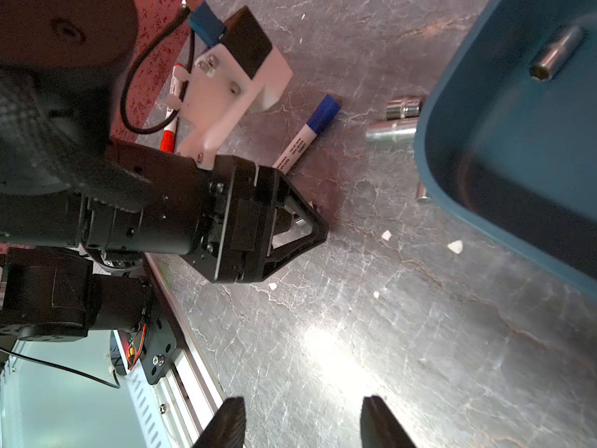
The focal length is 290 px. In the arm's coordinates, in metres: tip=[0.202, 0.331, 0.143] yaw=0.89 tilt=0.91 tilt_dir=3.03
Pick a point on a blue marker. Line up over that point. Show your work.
Blue marker: pixel (327, 111)
Spot straight below the gripper: (407, 375)
Offset right in the picture ~ -0.050 m
Offset up in the picture ~ 0.212 m
Picture right, in the arm's axes = (cos(yaw), sin(yaw)) = (cos(0.89), sin(0.89)) = (0.629, 0.777)
Picture up, in the arm's axes = (-sin(yaw), cos(yaw)) = (-0.777, 0.629)
Move = offset right * picture right + offset up * picture up = -0.050 * (0.629, 0.777) + 0.212 * (-0.777, 0.629) = (-0.196, 0.094) m
New position = tip + move = (0.202, 0.331) + (-0.196, 0.094) = (0.006, 0.425) m
Length of the move = sqrt((-0.196)**2 + 0.094**2) = 0.217 m
Lined up already (within 0.02 m)? 0.217 >= 0.02, so no
